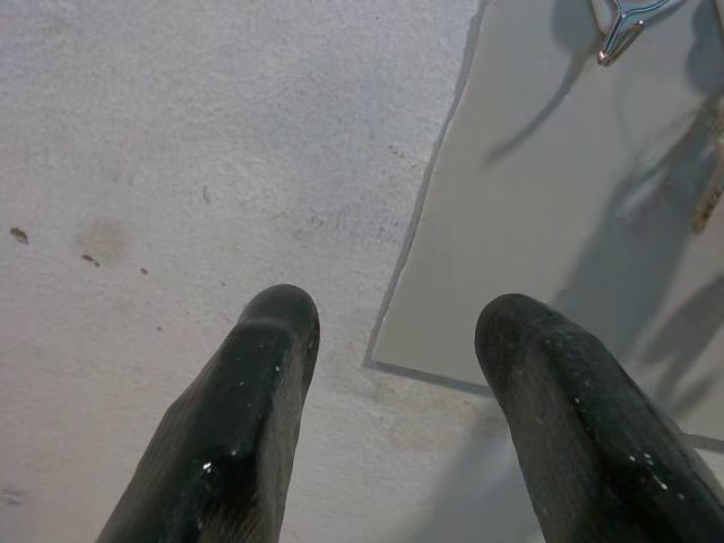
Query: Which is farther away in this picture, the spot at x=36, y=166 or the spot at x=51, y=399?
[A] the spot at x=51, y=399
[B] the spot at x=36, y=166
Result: A
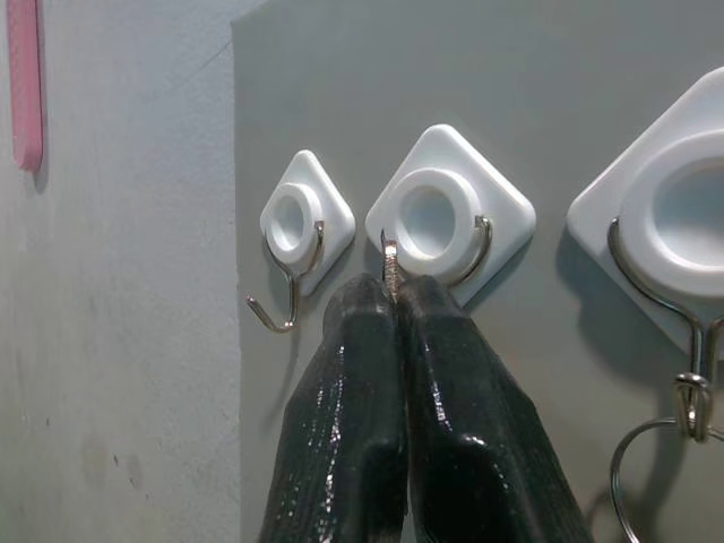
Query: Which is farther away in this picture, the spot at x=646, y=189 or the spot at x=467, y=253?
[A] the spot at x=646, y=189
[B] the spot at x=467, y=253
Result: B
